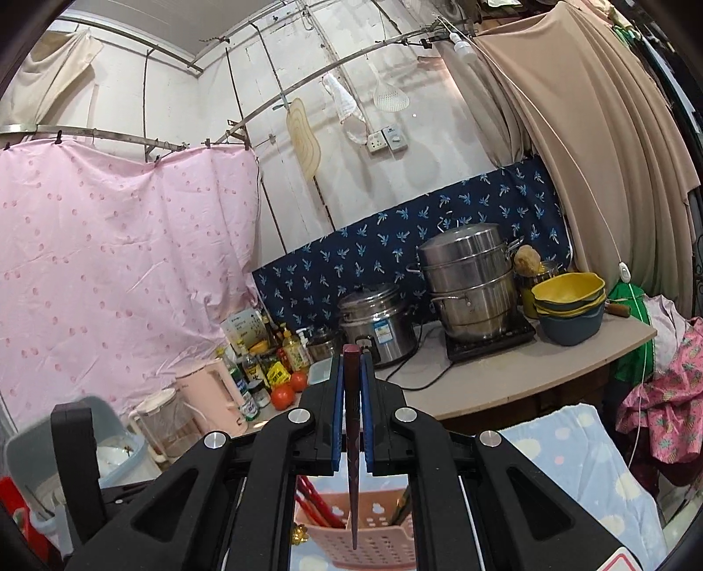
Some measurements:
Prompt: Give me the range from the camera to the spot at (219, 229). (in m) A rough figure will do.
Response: 1.08 m

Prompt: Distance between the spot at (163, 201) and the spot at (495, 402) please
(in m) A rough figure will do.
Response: 1.34 m

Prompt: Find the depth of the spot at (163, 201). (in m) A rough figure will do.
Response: 0.89 m

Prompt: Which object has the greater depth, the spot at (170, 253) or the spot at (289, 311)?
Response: The spot at (289, 311)

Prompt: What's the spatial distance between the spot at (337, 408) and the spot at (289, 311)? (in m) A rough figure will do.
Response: 1.30 m

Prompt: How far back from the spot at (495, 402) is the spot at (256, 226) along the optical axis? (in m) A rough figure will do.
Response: 0.80 m

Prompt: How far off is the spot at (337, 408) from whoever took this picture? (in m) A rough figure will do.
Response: 0.08 m

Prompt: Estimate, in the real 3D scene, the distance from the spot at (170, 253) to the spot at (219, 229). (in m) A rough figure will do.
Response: 0.26 m

